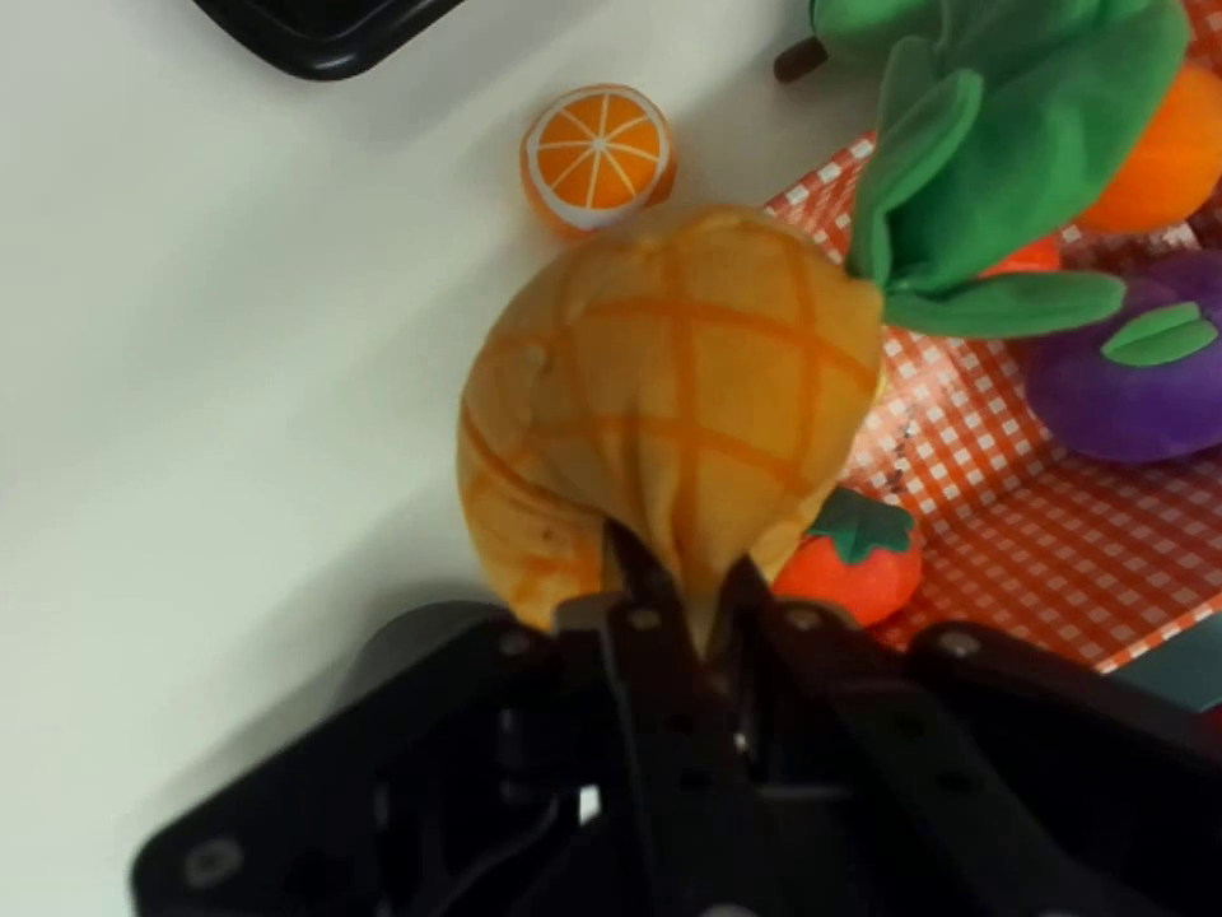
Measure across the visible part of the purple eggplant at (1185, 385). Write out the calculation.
Physical size ≈ 6.2 cm
Endpoints: (1130, 275), (1215, 445)
Apparent size = √((1215 − 1130)² + (445 − 275)²) = 190 px
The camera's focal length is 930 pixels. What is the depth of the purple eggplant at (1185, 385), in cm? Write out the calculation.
Depth = focal length × physical size / apparent size = 930 × 6.2 / 190 = 30.3 cm
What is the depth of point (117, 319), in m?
0.384
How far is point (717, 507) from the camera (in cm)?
14.7
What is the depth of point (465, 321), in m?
0.376
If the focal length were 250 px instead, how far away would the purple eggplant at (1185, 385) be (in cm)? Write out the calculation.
Depth = focal length × physical size / apparent size = 250 × 6.2 / 190 = 8.2 cm
